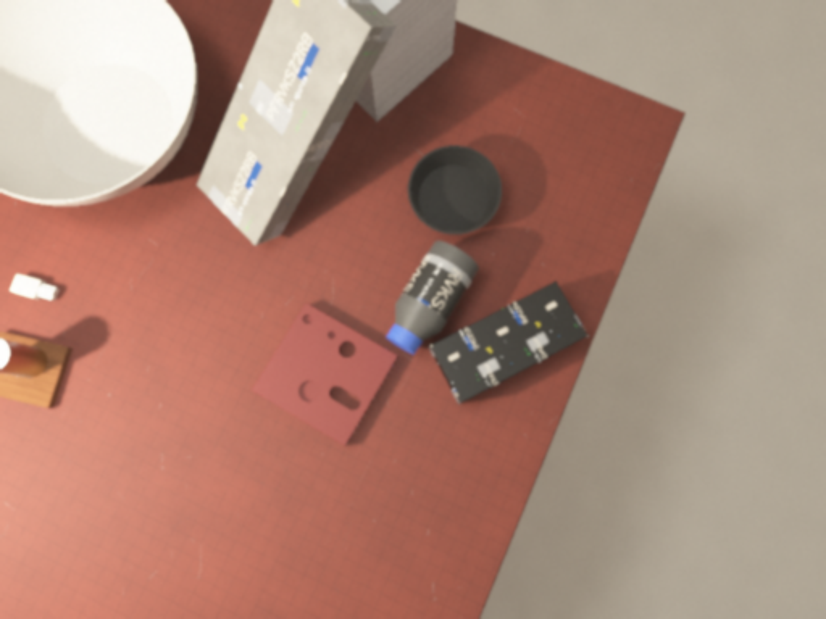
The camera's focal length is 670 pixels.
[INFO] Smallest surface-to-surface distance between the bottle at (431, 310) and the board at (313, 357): 0.8 centimetres
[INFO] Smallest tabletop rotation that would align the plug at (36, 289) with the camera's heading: 73°
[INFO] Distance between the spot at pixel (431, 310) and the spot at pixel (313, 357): 12.0 centimetres
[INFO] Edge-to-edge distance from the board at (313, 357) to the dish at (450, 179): 11.8 centimetres
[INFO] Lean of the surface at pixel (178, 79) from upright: 38°
